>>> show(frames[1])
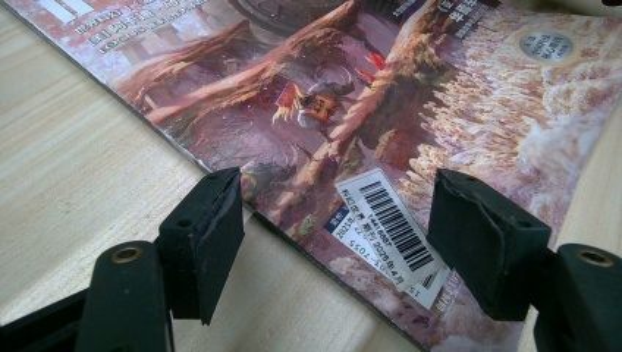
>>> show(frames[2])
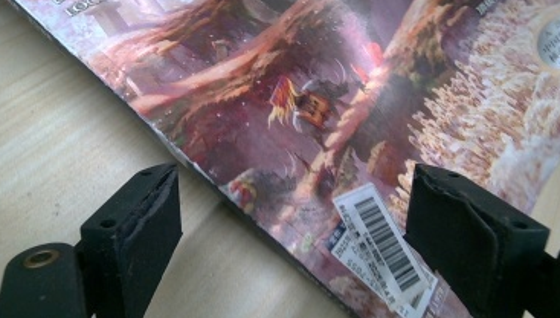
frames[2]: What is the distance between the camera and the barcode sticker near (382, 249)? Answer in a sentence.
In camera coordinates, the barcode sticker near (382, 249) has a depth of 11.7 centimetres.

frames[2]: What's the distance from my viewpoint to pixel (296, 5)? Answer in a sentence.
Pixel (296, 5) appears at a camera distance of 16.0 centimetres.

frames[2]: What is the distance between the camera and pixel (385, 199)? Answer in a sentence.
The image puts pixel (385, 199) at a depth of 11.5 centimetres.

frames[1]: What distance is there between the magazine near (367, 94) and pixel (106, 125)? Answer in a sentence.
Pixel (106, 125) lies at a distance from the magazine near (367, 94) of about 10.8 centimetres.

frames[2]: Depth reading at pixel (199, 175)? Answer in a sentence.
The camera depth at pixel (199, 175) is 10.7 centimetres.

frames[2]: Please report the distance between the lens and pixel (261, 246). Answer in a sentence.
Relative to the camera, pixel (261, 246) sits at a depth of 11.1 centimetres.

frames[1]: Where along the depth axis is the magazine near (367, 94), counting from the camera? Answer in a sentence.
The range from the camera to the magazine near (367, 94) is 14.2 centimetres.

